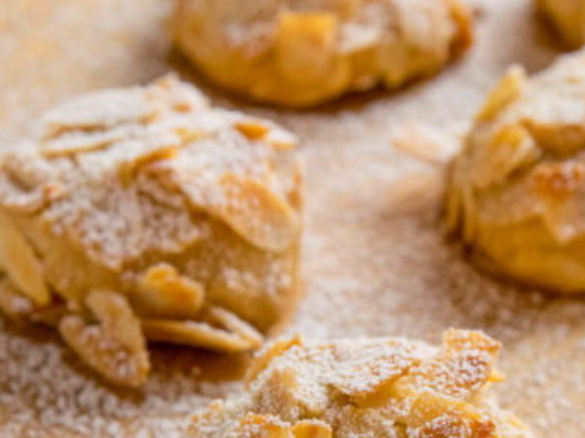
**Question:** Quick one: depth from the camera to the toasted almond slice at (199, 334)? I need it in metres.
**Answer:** 0.307 metres

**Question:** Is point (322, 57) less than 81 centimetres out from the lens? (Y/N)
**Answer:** Y

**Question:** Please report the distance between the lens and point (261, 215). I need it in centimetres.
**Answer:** 31.1 centimetres

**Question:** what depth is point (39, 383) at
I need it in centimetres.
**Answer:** 30.8 centimetres

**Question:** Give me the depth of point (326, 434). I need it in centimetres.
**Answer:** 27.0 centimetres

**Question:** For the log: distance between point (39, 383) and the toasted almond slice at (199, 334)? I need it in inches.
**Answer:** 0.8 inches

